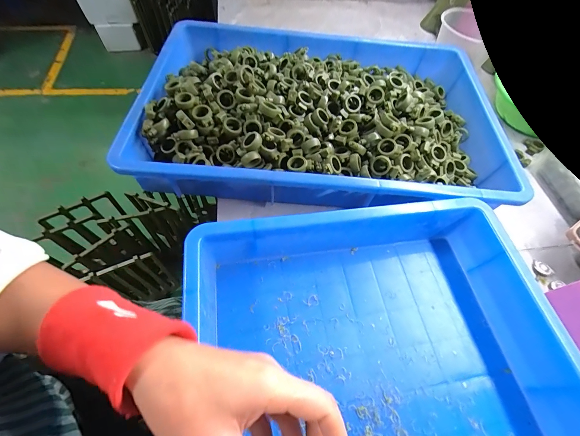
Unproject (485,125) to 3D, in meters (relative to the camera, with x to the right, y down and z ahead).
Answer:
(0.321, -0.152, 0.452)

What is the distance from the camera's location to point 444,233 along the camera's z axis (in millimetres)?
400

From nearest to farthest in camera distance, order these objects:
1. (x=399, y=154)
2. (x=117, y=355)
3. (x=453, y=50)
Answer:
(x=117, y=355), (x=399, y=154), (x=453, y=50)

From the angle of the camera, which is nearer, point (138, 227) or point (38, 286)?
point (38, 286)

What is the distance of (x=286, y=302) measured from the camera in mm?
344

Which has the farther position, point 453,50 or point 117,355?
point 453,50

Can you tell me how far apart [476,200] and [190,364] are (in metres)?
0.37

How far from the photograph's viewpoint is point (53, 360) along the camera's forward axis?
201 millimetres

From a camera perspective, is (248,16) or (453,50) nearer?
(453,50)

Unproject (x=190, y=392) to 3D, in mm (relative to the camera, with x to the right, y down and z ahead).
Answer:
(-60, 105, 166)

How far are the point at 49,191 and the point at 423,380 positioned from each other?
1767 millimetres

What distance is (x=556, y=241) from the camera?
0.42 meters

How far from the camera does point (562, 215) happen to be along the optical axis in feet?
1.48

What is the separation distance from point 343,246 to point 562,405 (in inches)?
10.54

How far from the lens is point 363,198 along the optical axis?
1.299 feet

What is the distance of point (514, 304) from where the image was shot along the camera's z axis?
12.68 inches

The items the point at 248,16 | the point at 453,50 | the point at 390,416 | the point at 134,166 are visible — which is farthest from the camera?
the point at 248,16

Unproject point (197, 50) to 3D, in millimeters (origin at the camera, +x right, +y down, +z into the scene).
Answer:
(-180, -325, 535)

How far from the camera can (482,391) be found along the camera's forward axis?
30.7 cm

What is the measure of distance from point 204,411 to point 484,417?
305mm

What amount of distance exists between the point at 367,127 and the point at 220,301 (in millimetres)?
322

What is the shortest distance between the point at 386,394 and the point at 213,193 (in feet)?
1.09

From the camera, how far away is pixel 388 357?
320mm
